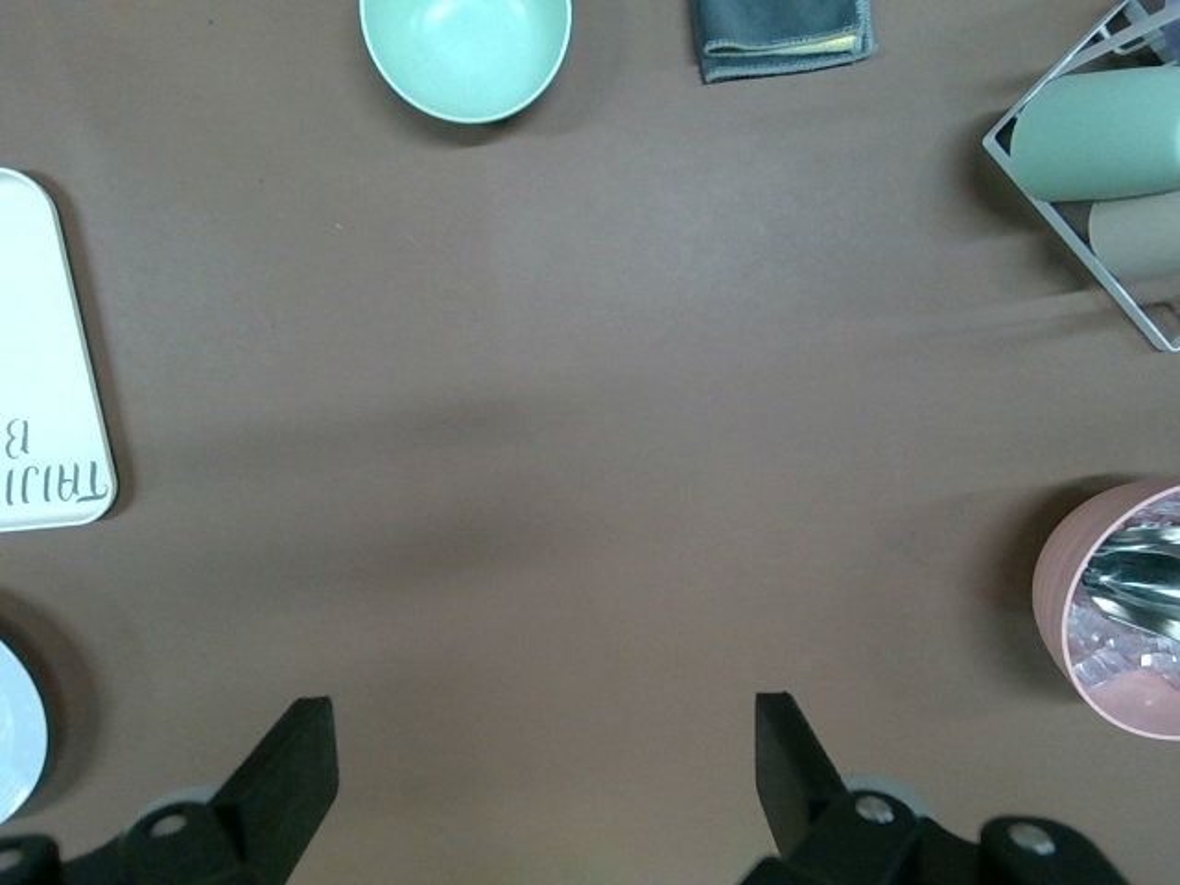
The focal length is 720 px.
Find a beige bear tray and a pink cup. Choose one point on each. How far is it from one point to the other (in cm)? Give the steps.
Beige bear tray: at (47, 369), depth ≈ 53.6 cm
Pink cup: at (1114, 609), depth ≈ 56.0 cm
Offset in the image plane ≈ 84.9 cm
Depth offset = 56.0 - 53.6 = 2.4 cm
Straight-line distance = sqrt(offset in the image plane^2 + depth offset^2) = sqrt(84.9^2 + 2.4^2) = 84.9 cm
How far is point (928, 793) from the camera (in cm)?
61.9
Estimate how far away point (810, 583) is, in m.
0.582
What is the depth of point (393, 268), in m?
0.531
